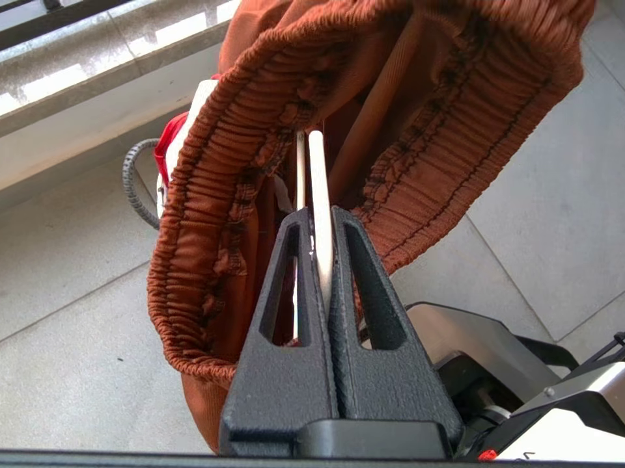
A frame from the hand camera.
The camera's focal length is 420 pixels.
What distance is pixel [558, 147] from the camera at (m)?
1.076 metres from the camera.
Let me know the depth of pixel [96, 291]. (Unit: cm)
About 82.1 centimetres.
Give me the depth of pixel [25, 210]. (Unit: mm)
Somewhere near 851 millimetres.
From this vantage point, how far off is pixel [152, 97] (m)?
The depth is 0.790 metres.
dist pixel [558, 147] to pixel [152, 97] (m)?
Best guess: 0.952 metres.
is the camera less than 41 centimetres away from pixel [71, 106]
nope
